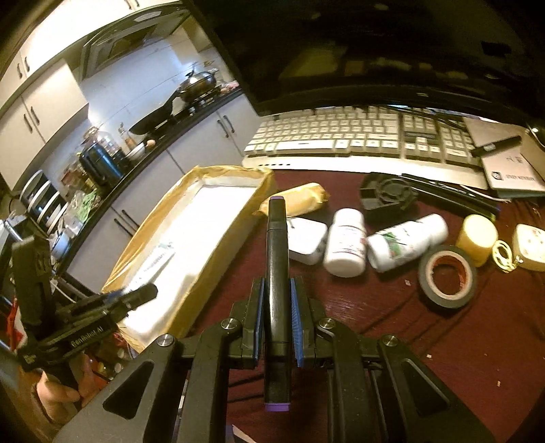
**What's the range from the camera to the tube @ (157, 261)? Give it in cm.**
20.1 cm

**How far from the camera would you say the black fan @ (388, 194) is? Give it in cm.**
19.3 cm

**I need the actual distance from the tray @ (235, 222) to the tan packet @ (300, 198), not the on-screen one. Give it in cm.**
7.6 cm

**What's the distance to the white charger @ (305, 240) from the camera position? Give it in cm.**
19.7 cm

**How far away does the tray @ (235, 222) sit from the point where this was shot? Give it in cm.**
23.1 cm

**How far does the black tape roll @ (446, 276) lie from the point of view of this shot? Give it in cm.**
13.7 cm

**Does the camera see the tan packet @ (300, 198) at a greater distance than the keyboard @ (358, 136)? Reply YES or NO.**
NO

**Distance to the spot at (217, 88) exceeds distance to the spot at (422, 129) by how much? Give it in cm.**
94.5 cm

